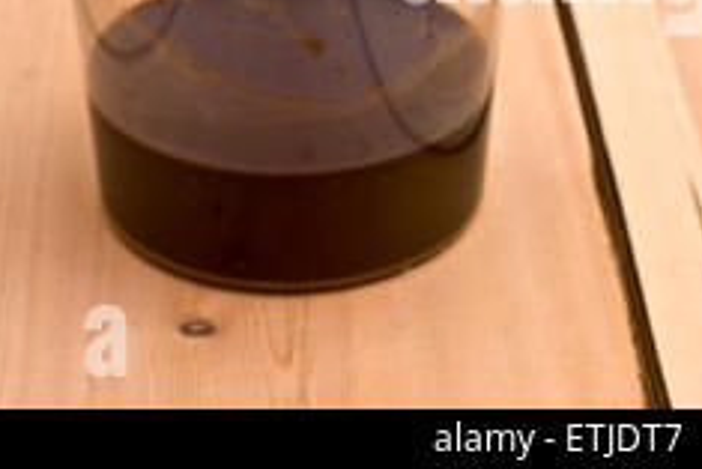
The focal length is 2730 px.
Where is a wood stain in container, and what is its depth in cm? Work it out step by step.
Pixel: (291, 129)
Edges: (94, 132), (485, 126)
Apparent size = sqrt((485 - 94)^2 + (132 - 126)^2) = 391 px
Real size ≈ 8.3 cm
Distance from the camera = focal length * real size / apparent size = 2730 * 8.3 / 391 = 58.0 cm
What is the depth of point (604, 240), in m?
0.606
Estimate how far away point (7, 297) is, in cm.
57.8
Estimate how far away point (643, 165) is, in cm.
63.0
